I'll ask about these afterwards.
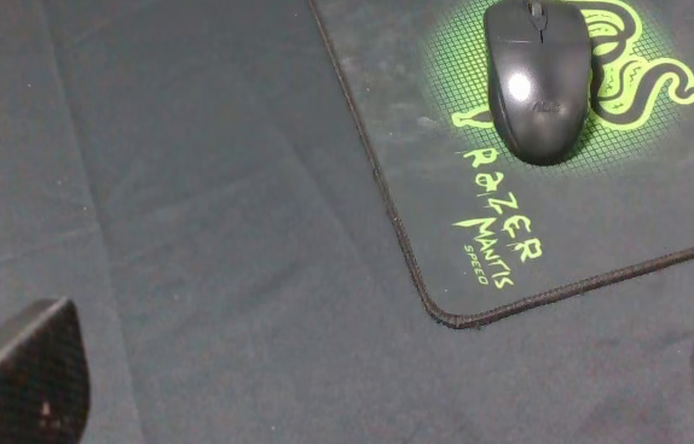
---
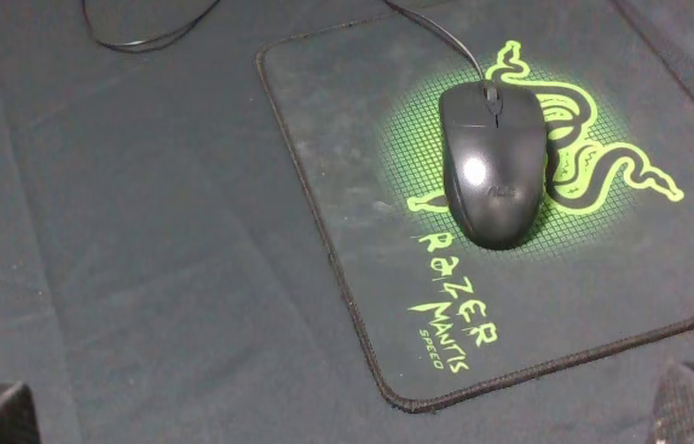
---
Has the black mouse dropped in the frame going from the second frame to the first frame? no
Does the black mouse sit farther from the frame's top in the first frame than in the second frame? no
